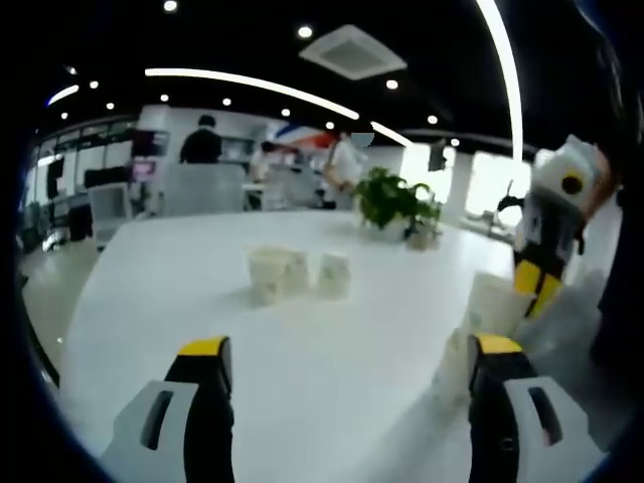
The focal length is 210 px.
* **range to the patterned paper cup at pixel (x=491, y=305):** 5.6 in
* **range to the potted plant at pixel (x=394, y=204):** 32.2 in
* **range to point (x=382, y=194):** 31.5 in
* **range to point (x=369, y=235):** 37.1 in
* **range to point (x=310, y=193):** 110.4 in
